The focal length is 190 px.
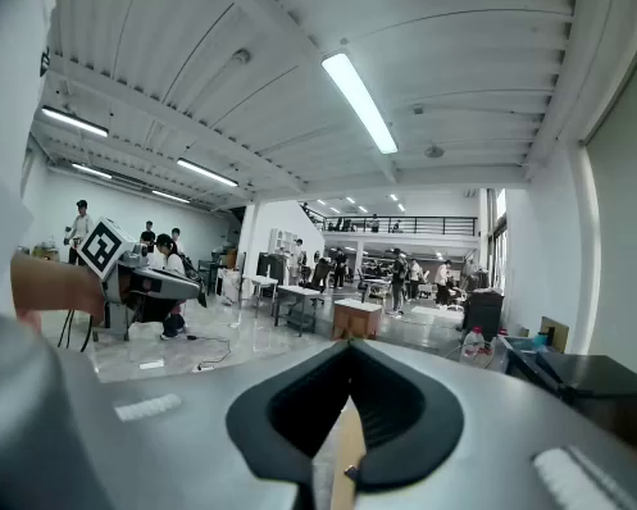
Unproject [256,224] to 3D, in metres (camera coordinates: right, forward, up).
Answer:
(-1.480, 4.605, 0.708)

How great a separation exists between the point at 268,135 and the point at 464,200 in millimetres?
5619

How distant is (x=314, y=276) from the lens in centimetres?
440.6

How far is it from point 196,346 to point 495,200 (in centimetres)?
763.2

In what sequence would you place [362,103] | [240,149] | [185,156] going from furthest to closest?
[185,156], [240,149], [362,103]

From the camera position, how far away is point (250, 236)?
463.7 centimetres

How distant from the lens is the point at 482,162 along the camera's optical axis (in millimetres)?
1862

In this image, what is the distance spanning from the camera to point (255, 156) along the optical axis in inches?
113.75

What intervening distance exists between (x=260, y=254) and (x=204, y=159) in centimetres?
241.7

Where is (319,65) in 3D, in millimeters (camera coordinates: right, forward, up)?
(-49, 1203, 1538)

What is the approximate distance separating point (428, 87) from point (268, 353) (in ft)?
11.24

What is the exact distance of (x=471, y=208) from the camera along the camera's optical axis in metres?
4.63

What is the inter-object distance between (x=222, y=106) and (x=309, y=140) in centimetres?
114.1

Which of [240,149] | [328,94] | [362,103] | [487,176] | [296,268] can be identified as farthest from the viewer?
[296,268]

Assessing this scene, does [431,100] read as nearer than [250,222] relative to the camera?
Yes

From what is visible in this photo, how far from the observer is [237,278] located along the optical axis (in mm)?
4597

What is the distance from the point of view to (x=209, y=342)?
95.69 inches

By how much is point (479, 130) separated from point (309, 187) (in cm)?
297.3

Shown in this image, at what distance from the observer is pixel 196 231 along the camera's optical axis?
5359mm

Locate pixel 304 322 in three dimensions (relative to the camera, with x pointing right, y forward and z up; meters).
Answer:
(-0.267, 3.414, -1.199)

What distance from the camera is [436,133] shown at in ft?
5.49

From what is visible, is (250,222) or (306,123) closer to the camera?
(306,123)
